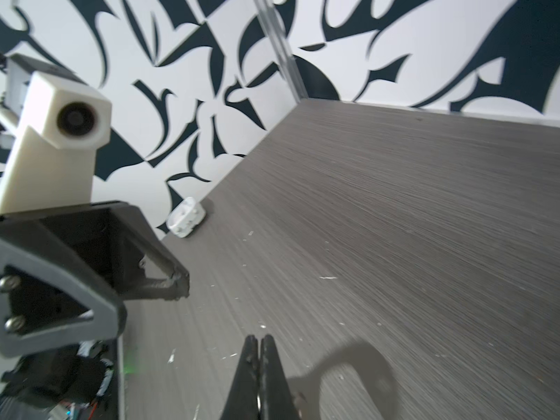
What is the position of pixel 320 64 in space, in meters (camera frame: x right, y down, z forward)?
(0.100, -0.349, 0.620)

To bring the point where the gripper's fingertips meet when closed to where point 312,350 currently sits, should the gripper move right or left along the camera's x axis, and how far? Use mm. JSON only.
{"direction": "right", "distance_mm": 48}

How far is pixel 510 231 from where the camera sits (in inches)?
11.37

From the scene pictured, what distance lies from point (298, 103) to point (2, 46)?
26.81 inches

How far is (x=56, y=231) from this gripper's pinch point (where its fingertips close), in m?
0.133

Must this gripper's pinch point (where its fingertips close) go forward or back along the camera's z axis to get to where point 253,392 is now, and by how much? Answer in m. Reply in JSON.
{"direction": "back", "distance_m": 0.031}

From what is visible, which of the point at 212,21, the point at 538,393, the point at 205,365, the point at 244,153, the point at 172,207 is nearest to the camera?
the point at 538,393

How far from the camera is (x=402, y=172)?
0.402 metres

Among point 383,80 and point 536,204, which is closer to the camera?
point 536,204

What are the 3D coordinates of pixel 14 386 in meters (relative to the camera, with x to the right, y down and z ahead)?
(-0.382, 0.238, 0.300)

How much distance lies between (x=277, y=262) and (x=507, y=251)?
11.14 inches

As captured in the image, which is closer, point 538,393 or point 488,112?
point 538,393

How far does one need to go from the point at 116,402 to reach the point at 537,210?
64.1 centimetres

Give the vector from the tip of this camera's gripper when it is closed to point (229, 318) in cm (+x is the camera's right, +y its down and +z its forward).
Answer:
(-7.5, 11.5, 28.3)

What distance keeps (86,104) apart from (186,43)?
54.4 cm

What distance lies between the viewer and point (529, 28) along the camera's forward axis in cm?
32.6

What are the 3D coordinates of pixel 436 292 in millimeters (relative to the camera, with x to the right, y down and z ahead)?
(174, 87, 281)

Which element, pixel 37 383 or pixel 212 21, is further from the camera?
pixel 212 21

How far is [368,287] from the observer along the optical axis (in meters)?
0.314

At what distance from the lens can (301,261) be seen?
38.2cm

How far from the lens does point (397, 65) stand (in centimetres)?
47.8

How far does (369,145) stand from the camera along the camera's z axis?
473mm

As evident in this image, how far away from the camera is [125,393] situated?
14.79 inches

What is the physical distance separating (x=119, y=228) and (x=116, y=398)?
39.7 centimetres

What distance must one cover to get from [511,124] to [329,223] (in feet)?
0.934

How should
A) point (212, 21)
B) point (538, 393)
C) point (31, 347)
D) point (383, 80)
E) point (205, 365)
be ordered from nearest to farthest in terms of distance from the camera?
point (31, 347)
point (538, 393)
point (205, 365)
point (383, 80)
point (212, 21)

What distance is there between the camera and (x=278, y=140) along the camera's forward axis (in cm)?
64.3
